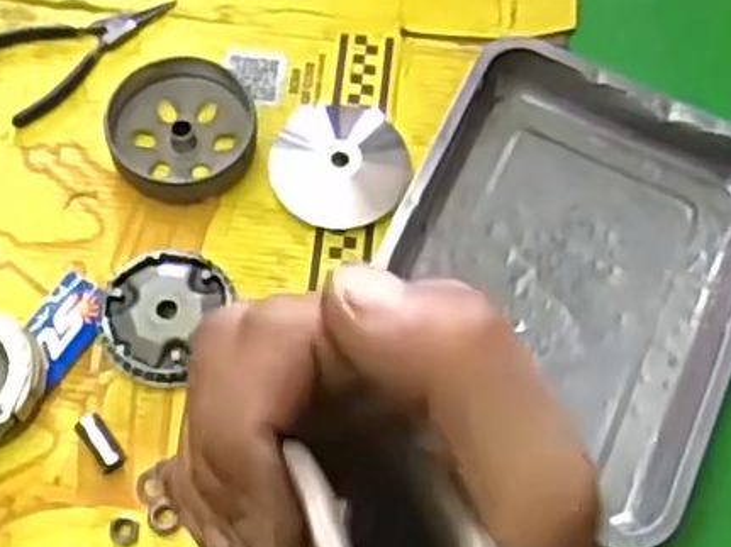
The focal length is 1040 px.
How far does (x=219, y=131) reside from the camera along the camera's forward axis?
2.809 ft

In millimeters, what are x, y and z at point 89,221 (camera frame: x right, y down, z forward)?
(-221, -42, 819)

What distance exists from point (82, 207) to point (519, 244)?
13.82 inches

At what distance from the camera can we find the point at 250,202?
83.6 cm

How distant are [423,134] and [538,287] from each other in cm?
15.6

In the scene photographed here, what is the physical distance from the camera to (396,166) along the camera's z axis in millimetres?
853

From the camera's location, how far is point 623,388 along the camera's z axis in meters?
0.796

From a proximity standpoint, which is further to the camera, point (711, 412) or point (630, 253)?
point (630, 253)

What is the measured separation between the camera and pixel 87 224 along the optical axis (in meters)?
0.817

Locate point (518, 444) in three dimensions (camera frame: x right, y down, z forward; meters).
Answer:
(0.026, 0.030, 0.185)

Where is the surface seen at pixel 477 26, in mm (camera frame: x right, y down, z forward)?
(96, -217, 926)

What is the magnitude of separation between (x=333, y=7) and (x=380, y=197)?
199 mm

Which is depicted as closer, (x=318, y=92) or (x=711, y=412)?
(x=711, y=412)

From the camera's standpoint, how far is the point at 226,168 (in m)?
0.836

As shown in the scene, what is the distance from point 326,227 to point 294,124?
0.341ft

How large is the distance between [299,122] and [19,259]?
0.256 metres

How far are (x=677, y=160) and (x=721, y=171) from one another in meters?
0.037

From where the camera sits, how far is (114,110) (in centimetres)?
82.8

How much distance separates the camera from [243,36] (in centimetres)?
90.7

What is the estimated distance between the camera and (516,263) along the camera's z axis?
0.835 m
